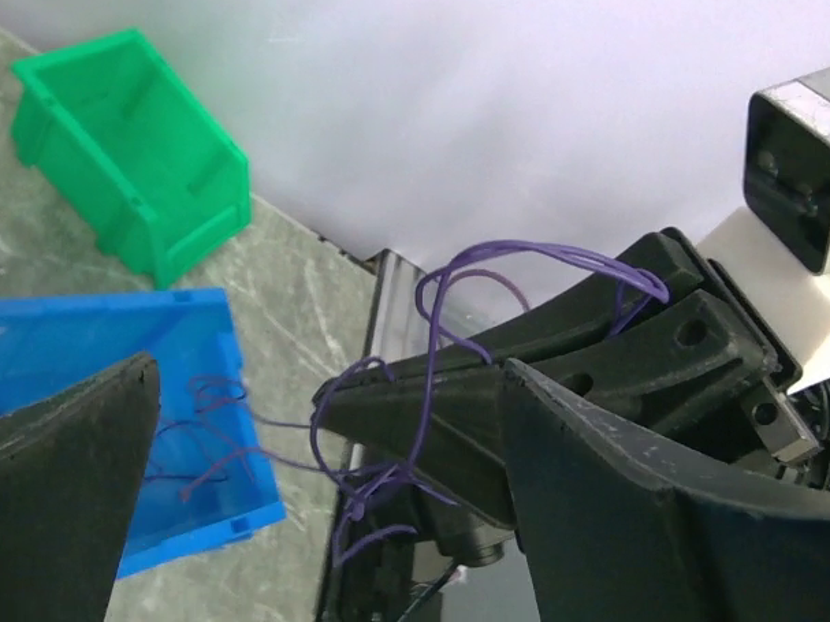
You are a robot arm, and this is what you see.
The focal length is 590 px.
The real-world width of the green bin is close to one hundred thirty millimetres.
